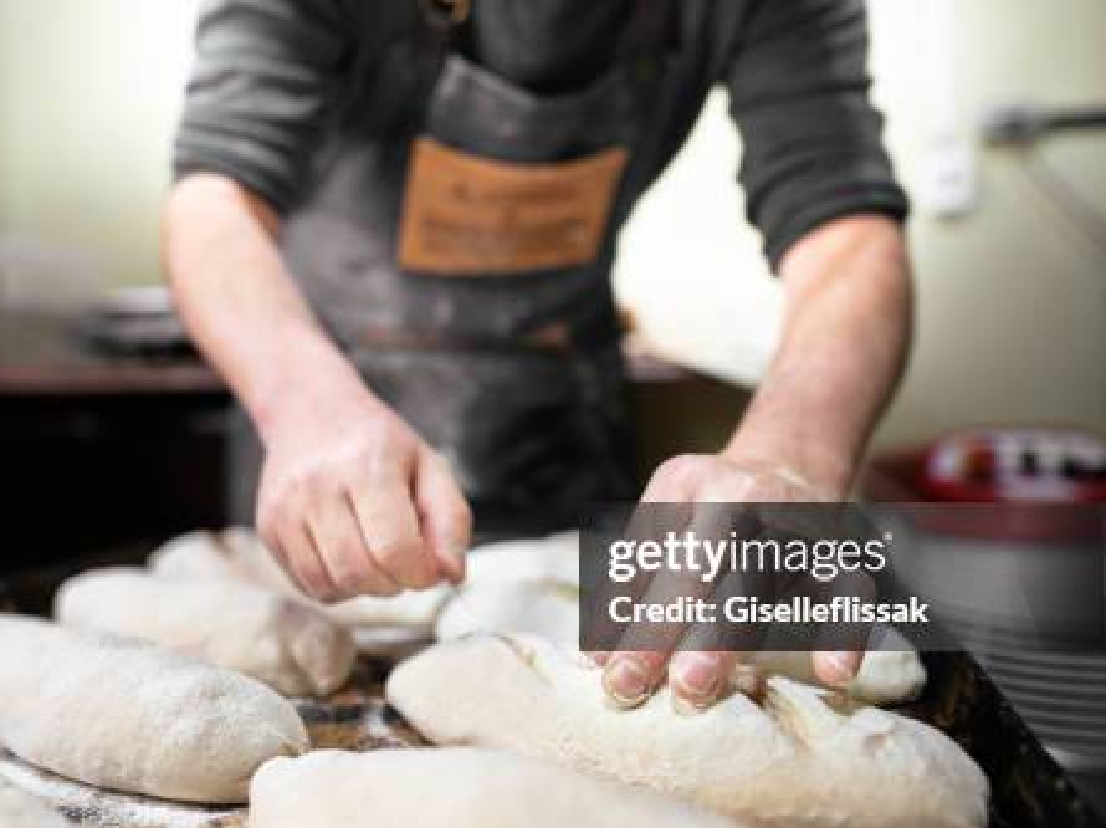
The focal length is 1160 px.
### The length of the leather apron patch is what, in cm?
15

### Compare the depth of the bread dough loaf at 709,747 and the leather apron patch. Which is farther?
leather apron patch

